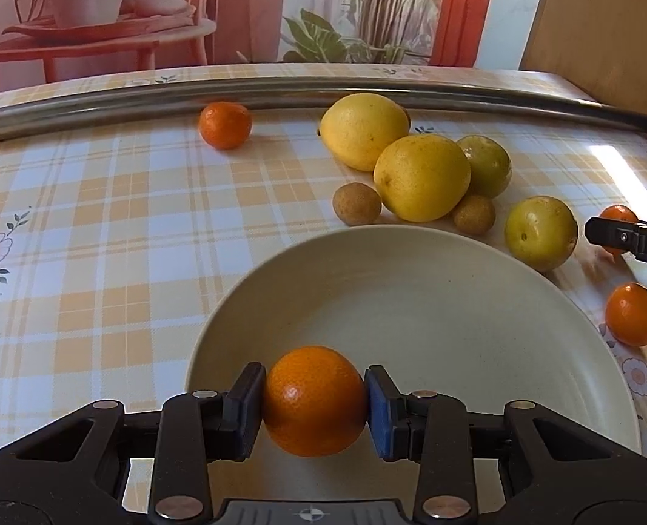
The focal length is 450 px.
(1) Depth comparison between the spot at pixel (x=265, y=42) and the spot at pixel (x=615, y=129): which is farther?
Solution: the spot at pixel (x=265, y=42)
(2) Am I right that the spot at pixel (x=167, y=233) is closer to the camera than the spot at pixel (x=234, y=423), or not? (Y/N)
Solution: N
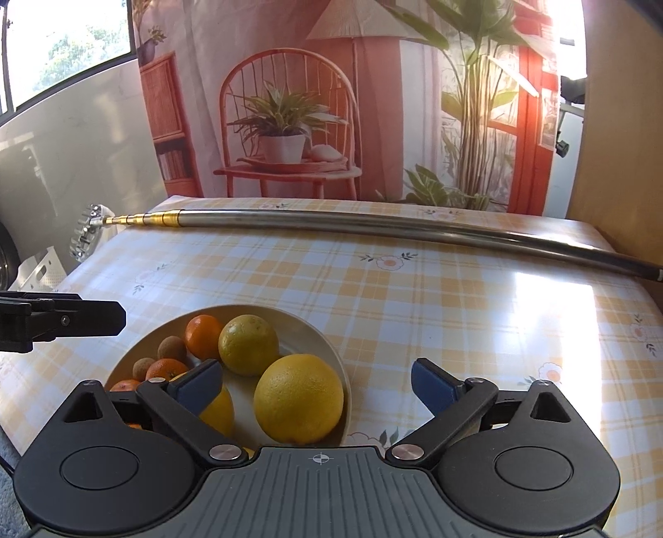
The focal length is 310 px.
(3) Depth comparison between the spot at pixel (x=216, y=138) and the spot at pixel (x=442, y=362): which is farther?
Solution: the spot at pixel (x=216, y=138)
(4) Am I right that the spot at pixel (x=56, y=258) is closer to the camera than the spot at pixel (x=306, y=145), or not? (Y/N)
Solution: N
